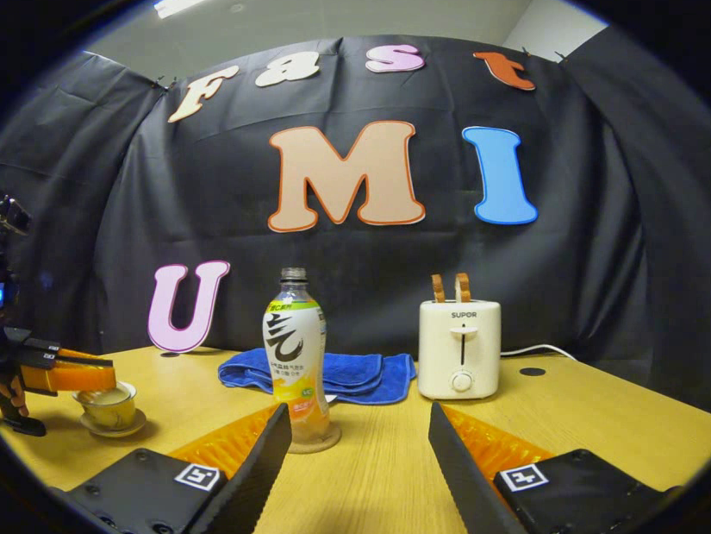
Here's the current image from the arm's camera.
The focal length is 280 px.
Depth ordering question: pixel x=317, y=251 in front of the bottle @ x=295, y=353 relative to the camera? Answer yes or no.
no
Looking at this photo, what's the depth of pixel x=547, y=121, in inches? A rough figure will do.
22 in
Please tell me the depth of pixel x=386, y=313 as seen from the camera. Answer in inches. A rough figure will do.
24 in
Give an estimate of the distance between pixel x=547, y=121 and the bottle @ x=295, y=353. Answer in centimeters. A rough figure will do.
88 cm
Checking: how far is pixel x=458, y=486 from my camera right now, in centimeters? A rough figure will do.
7 cm
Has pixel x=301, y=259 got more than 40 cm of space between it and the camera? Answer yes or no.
yes
